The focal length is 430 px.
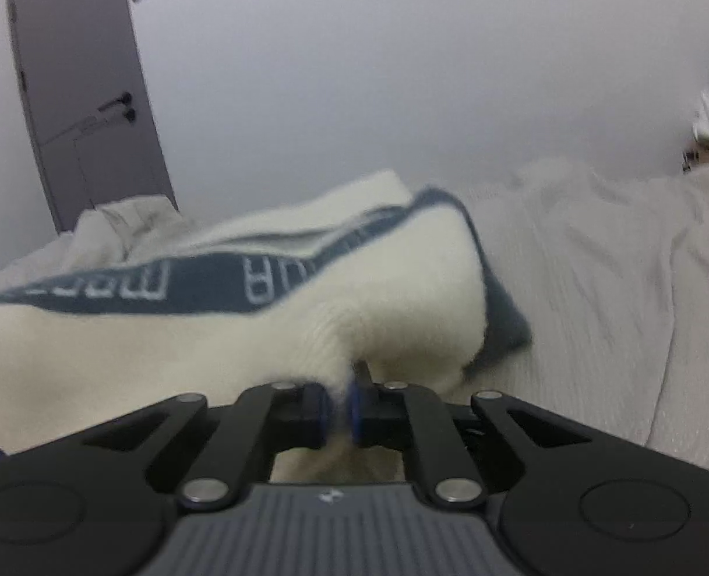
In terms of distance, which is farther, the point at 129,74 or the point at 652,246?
the point at 129,74

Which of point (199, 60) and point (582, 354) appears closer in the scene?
point (582, 354)

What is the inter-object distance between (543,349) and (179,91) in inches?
57.16

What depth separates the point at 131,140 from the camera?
1.464m

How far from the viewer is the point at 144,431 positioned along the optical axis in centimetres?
7.7

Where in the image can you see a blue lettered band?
(187, 310)

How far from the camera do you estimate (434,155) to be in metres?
1.081

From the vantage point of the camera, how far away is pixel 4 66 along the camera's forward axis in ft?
4.783

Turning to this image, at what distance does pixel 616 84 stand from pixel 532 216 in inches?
27.33

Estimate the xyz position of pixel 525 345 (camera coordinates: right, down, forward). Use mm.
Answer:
(108, 37, 256)

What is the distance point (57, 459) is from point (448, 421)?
0.073 m

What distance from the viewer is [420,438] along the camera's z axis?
7.5cm

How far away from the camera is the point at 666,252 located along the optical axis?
0.306 m

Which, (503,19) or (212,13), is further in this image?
(212,13)

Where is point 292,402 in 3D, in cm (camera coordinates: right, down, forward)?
(-1.5, 2.8, 10.1)

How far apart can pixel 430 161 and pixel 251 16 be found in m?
0.694

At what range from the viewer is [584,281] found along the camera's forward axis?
1.018ft

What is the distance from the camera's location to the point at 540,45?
84.1 centimetres
